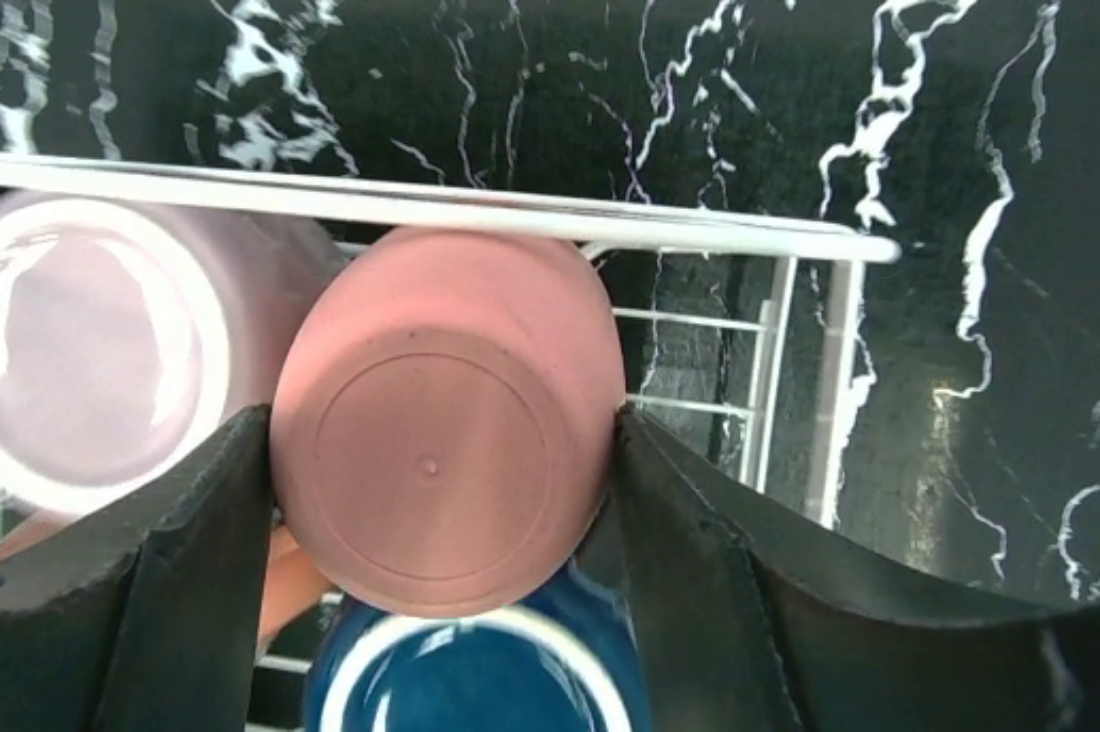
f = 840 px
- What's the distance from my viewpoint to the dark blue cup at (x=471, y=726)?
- 7.3 inches from the camera.
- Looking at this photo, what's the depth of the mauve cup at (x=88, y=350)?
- The camera is 7.4 inches from the mauve cup at (x=88, y=350).
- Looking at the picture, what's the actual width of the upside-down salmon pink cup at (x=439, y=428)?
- Probably around 2.1 inches.
